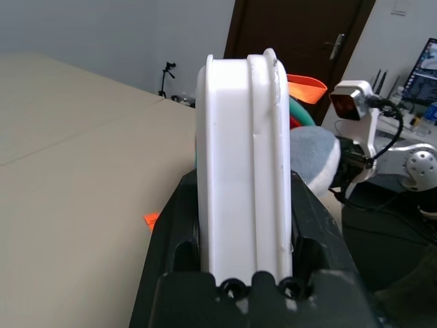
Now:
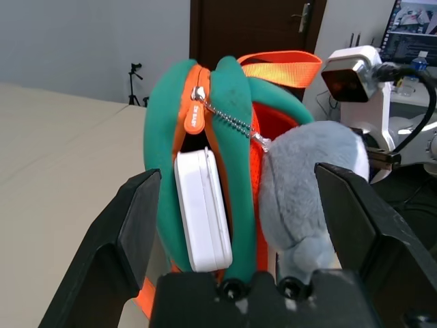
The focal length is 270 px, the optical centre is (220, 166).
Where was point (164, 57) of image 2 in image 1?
[198, 61]
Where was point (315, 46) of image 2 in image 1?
[342, 74]
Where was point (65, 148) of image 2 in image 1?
[112, 123]
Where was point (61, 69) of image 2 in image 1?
[104, 56]
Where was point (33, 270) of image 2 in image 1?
[87, 203]
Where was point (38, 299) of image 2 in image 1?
[91, 222]
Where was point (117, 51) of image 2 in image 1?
[156, 48]
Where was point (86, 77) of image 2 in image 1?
[124, 67]
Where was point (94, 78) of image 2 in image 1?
[131, 69]
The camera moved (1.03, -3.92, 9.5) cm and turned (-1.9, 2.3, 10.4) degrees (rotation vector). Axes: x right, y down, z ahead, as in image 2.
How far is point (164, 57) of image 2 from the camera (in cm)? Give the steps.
Match in image 1: (198, 61)
Lens distortion: small
With the camera's turn undone = (198, 61) rotated by (1.9, -2.3, -10.4) degrees = (167, 57)
Shift in x = 167 − 164 = 3 px, too small to triangulate
Depth by eye ≈ 237.9 cm
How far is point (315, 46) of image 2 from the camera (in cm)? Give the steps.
Match in image 1: (342, 74)
Lens distortion: small
With the camera's turn undone = (342, 74) rotated by (1.9, -2.3, -10.4) degrees = (312, 46)
Shift in x = 312 − 315 = -3 px, too small to triangulate
Depth by eye ≈ 202.4 cm
